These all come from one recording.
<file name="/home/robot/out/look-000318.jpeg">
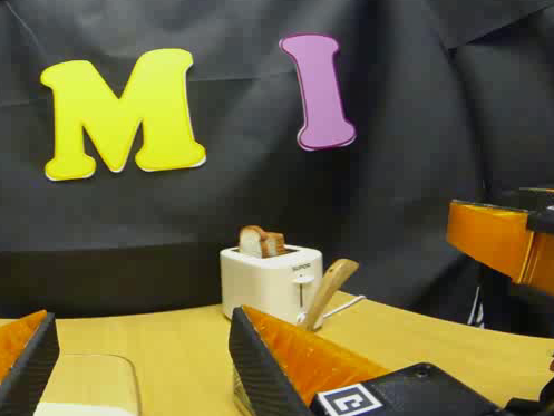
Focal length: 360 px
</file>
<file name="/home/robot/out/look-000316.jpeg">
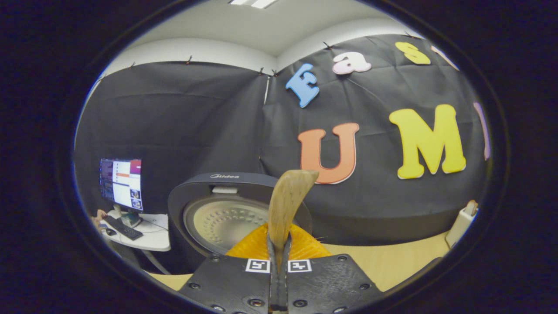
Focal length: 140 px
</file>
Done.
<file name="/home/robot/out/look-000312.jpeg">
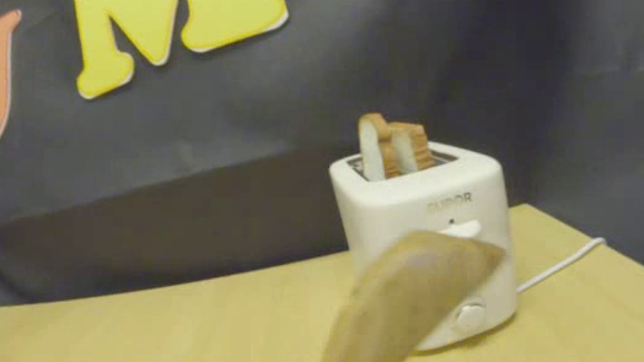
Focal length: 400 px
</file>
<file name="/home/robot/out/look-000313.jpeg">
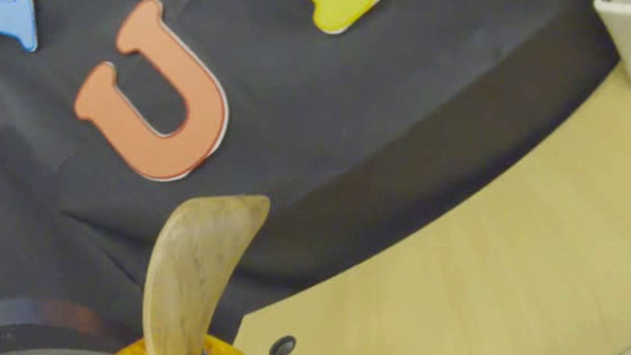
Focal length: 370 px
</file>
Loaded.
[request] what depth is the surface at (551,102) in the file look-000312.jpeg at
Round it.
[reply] 0.47 m
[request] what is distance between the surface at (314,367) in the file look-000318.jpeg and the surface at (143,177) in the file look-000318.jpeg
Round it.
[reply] 0.59 m
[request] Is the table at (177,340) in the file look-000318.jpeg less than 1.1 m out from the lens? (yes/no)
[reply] Yes
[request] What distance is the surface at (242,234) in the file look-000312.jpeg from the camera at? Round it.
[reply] 0.58 m
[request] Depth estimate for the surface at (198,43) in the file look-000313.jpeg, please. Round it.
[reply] 0.54 m
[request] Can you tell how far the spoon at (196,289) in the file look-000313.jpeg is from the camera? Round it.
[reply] 0.09 m
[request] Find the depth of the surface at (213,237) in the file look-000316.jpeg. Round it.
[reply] 0.20 m
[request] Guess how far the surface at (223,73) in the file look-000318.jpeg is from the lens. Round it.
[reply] 0.65 m
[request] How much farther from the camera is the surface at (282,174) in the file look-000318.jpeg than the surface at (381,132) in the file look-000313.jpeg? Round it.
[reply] 0.12 m
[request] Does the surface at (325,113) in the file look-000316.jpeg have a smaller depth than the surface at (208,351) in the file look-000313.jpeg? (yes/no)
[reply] No
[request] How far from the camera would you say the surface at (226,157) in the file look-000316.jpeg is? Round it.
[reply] 0.86 m
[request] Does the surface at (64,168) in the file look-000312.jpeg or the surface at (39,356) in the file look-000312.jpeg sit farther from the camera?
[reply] The surface at (64,168) in the file look-000312.jpeg
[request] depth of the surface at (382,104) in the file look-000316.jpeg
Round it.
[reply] 0.44 m
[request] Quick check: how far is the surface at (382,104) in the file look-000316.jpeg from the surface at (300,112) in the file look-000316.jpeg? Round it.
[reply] 0.48 m
